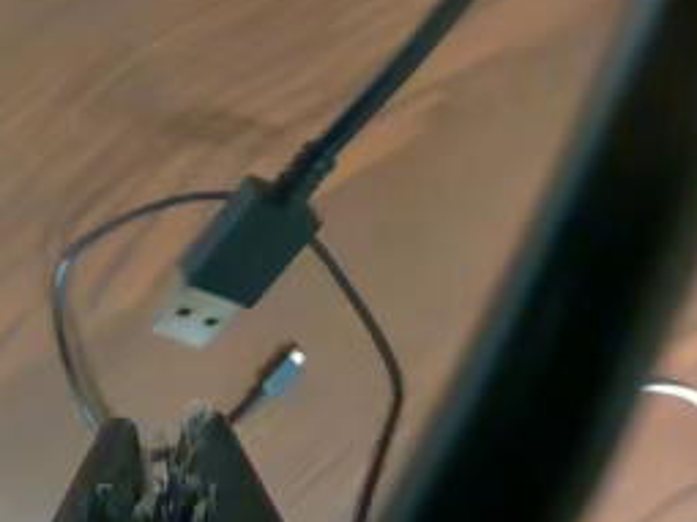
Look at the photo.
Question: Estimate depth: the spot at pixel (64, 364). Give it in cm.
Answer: 45.8

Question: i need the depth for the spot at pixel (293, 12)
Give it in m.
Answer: 0.515

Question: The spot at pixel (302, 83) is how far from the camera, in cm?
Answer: 50.9

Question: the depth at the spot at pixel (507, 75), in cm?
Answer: 53.6

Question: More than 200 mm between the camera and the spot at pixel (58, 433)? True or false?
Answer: true

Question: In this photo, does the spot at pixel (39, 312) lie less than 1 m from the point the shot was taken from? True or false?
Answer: true

